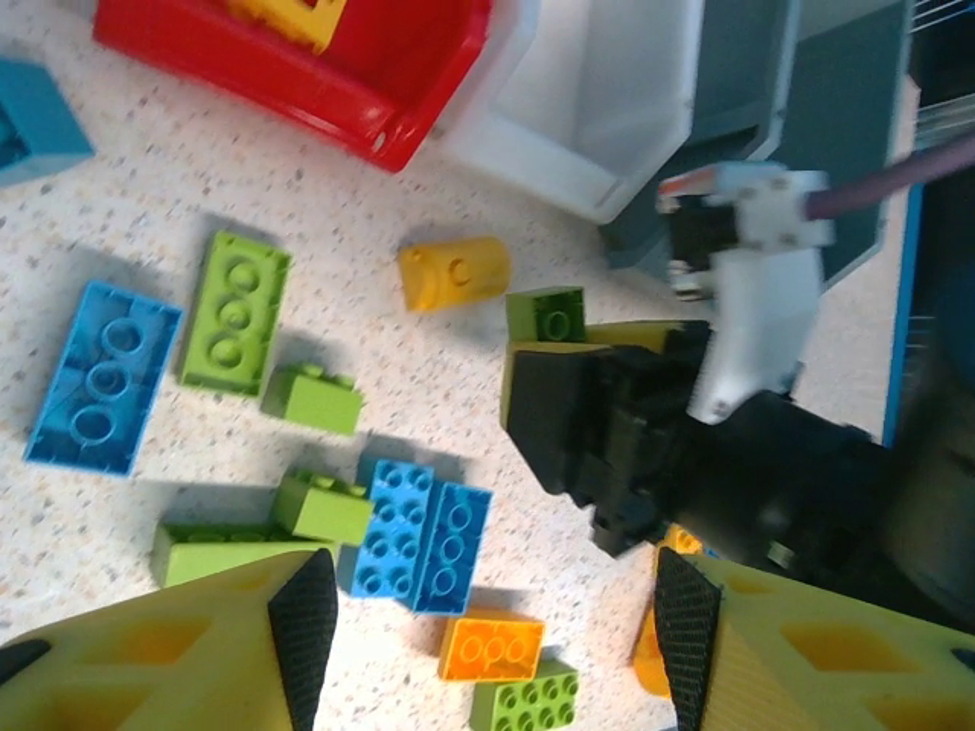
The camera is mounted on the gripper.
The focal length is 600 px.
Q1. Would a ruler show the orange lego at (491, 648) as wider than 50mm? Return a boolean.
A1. false

